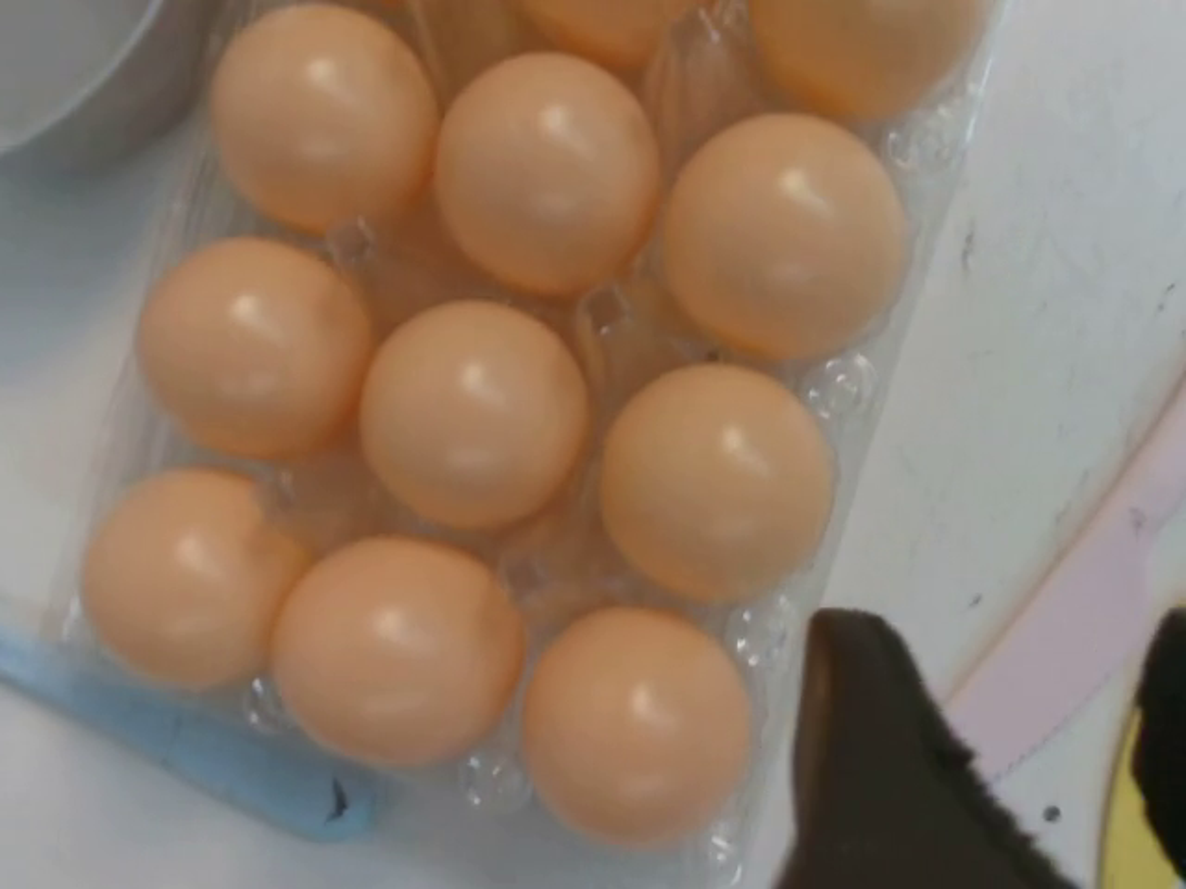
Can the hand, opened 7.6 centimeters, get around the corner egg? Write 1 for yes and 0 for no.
1

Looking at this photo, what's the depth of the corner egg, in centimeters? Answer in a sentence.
From the look of it, the corner egg is 19.8 centimeters from the camera.

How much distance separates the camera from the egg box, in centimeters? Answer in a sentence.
Relative to the camera, the egg box sits at a depth of 24.7 centimeters.

